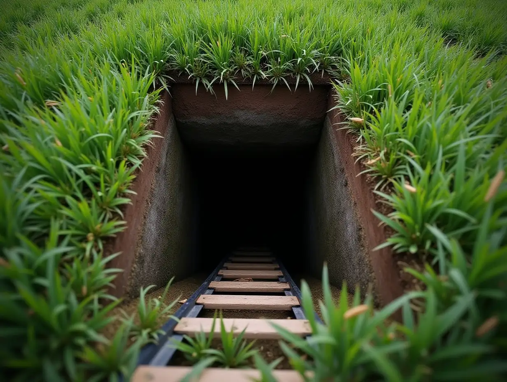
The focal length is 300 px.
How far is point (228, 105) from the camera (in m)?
1.362
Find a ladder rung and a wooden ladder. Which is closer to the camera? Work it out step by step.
Ladder rung: at (209, 375), depth ≈ 60.2 cm
Wooden ladder: at (212, 299), depth ≈ 96.0 cm
Comparison: 60.2 < 96.0
Answer: ladder rung
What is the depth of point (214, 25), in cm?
130.2
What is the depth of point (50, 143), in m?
0.759
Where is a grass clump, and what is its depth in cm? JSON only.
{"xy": [222, 355], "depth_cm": 64.1}
